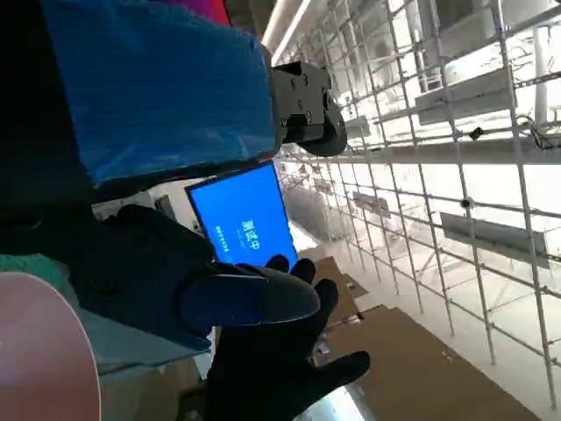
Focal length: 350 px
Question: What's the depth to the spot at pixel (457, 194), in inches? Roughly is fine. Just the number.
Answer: 134

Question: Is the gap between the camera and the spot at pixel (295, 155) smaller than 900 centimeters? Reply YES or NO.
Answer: YES.

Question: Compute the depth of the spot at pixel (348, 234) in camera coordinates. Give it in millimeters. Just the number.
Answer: 5888

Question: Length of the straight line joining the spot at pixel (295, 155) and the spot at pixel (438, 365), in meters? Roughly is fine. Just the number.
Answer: 4.21

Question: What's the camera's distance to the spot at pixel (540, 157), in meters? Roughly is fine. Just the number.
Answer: 2.42

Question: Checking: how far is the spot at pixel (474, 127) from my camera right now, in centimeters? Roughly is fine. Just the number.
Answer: 292

